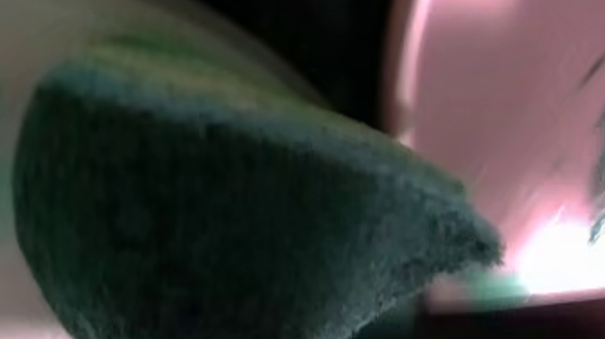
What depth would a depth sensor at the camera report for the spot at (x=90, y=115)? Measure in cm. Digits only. 8.0
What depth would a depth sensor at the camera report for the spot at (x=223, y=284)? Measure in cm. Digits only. 7.5
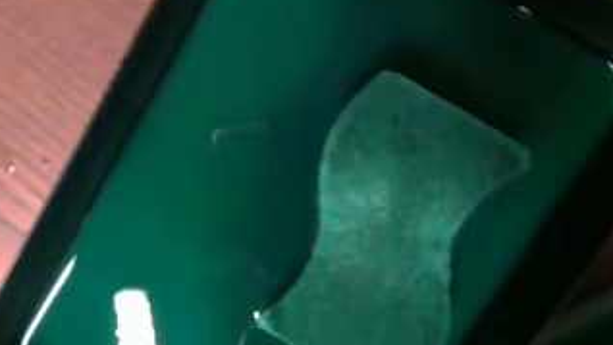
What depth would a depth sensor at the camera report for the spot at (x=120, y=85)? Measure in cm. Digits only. 25.4
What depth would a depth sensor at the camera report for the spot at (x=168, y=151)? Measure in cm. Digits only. 27.3
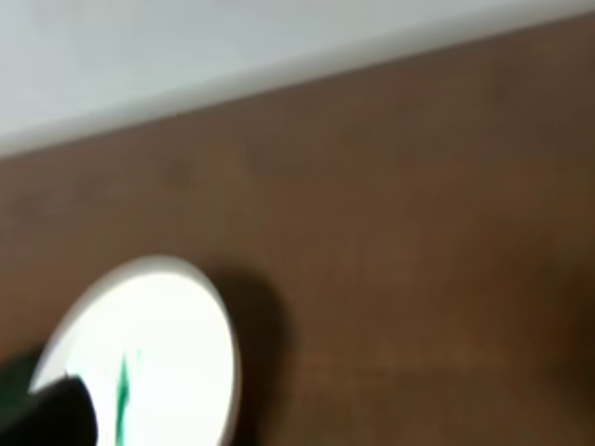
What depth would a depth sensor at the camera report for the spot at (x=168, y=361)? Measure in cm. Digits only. 42.3
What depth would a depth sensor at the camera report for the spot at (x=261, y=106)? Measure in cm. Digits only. 62.4
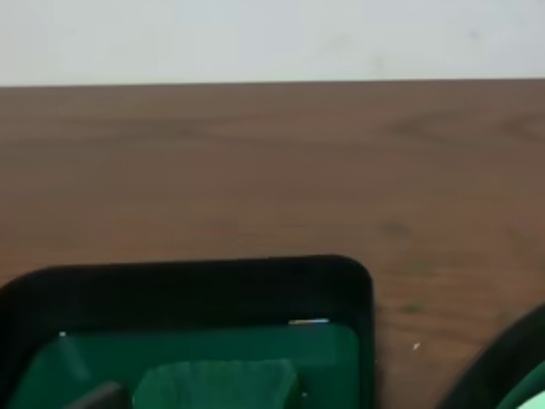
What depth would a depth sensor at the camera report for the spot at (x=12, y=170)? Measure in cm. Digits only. 54.9
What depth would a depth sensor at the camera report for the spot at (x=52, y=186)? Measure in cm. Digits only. 51.9
